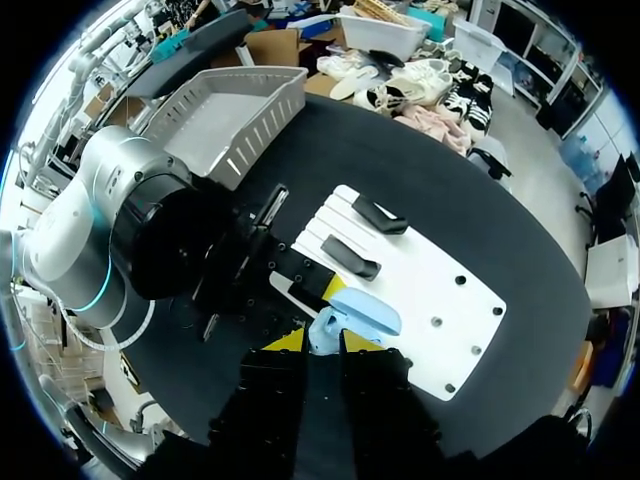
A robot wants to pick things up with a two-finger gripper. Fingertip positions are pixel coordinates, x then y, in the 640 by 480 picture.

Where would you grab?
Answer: [[367, 234], [386, 207]]

